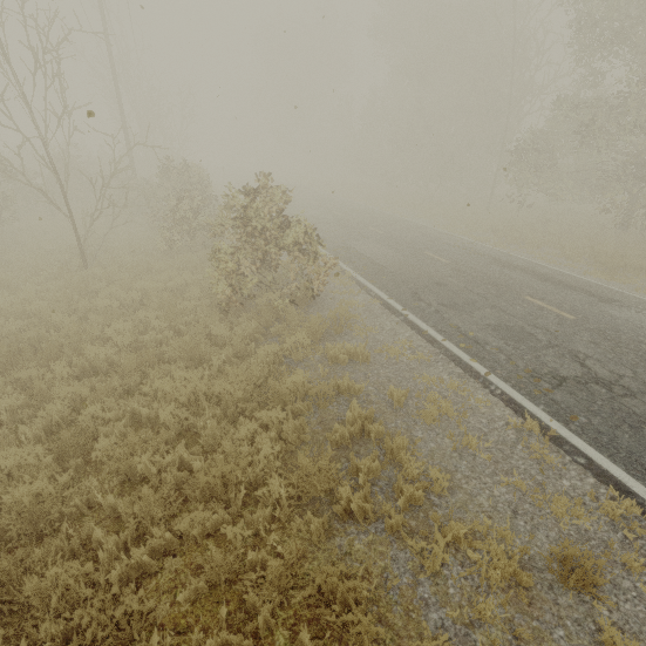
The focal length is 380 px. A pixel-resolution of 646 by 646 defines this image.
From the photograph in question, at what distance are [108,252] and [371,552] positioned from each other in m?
14.1

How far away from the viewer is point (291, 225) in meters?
9.16

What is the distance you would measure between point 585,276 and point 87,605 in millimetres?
15762

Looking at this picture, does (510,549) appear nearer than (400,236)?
Yes

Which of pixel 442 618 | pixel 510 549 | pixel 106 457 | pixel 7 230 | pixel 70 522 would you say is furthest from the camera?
pixel 7 230

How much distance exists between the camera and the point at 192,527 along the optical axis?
14.6ft

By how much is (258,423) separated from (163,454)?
1.43 meters

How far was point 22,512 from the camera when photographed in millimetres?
4642

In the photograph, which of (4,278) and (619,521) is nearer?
(619,521)

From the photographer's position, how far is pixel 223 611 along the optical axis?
3.57 metres

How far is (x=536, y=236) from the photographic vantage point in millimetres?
17329

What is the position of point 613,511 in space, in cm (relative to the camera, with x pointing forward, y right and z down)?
(456, 346, 224)

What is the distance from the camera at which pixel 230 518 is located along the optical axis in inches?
178

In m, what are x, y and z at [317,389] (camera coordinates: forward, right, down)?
(6.24, -0.10, 1.11)

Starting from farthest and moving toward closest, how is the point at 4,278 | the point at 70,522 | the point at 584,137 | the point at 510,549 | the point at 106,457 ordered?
the point at 584,137 > the point at 4,278 > the point at 106,457 > the point at 70,522 > the point at 510,549

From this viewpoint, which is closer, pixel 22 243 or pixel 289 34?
pixel 22 243

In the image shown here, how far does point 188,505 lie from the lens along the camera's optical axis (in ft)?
15.7

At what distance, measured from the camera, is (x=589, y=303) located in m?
10.3

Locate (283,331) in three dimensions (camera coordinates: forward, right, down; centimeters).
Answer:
(828, -89, 17)

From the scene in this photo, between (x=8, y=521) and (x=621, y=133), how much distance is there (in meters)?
20.2

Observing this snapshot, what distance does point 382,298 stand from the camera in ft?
34.8

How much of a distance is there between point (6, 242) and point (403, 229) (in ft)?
57.8
